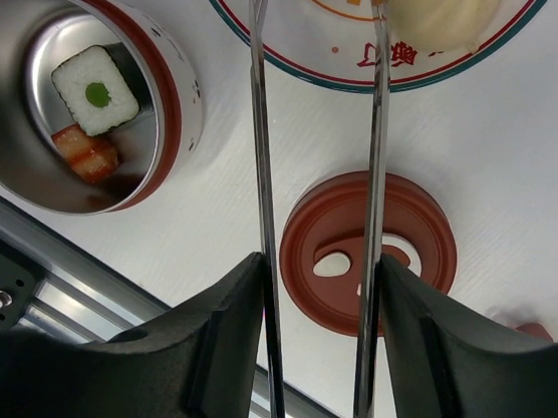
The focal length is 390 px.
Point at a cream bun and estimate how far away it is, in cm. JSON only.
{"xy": [441, 5], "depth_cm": 17.2}
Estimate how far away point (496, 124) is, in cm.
23.2
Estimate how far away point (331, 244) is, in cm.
24.9
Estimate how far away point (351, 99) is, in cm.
23.3
